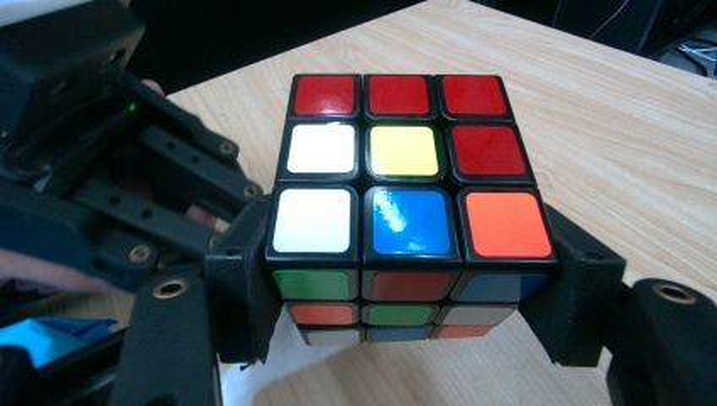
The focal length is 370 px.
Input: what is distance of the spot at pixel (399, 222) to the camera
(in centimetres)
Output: In this image, the depth of the spot at pixel (399, 222) is roughly 6.9 centimetres.
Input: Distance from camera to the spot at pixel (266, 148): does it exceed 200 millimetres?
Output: yes
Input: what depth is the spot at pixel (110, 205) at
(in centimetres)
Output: The estimated depth of the spot at pixel (110, 205) from the camera is 11.2 centimetres.
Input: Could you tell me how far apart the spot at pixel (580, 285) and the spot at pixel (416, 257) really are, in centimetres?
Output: The direct distance between the spot at pixel (580, 285) and the spot at pixel (416, 257) works out to 3.0 centimetres.
